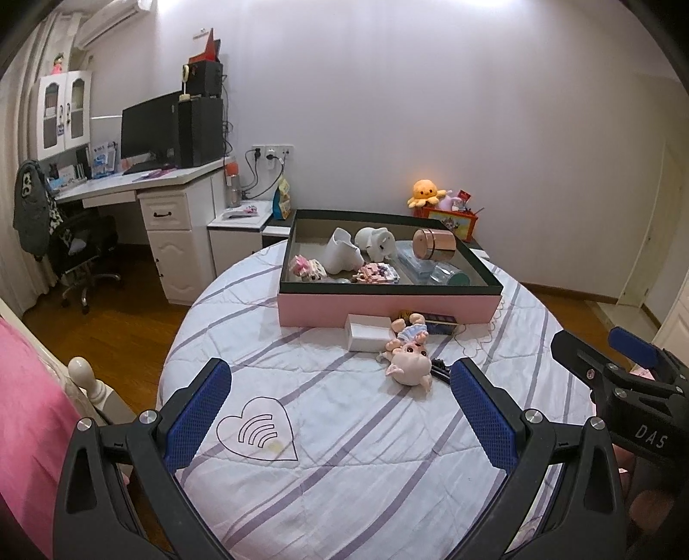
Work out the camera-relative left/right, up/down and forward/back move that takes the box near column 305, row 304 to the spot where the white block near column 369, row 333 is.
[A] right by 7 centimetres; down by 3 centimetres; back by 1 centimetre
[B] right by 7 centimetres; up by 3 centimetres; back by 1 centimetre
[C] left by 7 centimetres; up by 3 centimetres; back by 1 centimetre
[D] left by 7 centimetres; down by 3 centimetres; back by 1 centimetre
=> [A] right by 7 centimetres; down by 3 centimetres; back by 1 centimetre
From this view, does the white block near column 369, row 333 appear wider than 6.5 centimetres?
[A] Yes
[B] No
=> [B] No
